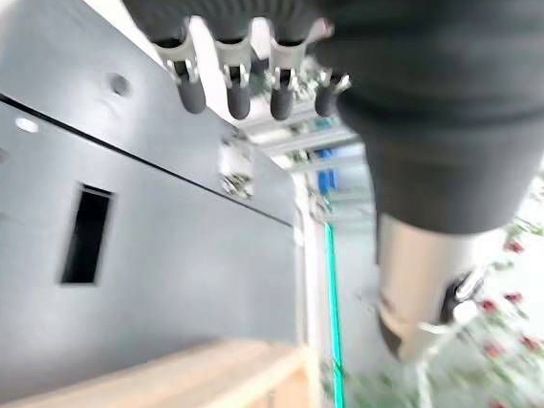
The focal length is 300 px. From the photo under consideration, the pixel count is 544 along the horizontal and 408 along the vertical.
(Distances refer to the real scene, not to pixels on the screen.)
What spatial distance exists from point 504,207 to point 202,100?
0.135 metres

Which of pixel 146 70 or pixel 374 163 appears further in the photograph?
pixel 146 70

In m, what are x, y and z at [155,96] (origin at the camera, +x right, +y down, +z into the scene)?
(-0.178, -0.165, 0.466)

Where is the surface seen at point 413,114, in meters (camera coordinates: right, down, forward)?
(0.031, -0.020, 0.066)

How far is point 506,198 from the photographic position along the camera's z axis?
86 mm

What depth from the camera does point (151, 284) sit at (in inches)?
16.20

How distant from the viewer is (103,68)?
0.398 metres

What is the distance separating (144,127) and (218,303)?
0.308 m

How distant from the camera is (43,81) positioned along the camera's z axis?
1.088 ft

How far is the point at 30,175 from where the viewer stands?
0.308 m

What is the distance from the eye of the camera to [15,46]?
313 mm

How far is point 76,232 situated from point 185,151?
0.712 ft

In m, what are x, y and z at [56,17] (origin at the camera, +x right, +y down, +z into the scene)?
(-0.248, -0.215, 0.355)

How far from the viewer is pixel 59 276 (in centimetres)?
31.8

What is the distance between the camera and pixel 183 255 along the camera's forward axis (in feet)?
1.532

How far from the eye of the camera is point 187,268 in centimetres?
47.1

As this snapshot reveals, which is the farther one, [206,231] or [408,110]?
[206,231]

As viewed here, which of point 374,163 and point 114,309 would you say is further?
point 114,309

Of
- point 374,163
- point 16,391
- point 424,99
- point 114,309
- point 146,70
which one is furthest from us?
point 146,70

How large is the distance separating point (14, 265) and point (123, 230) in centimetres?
11.7

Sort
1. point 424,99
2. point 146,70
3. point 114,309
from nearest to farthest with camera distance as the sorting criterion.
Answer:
point 424,99, point 114,309, point 146,70

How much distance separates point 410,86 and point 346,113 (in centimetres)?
1.8

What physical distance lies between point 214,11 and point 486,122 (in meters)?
0.068
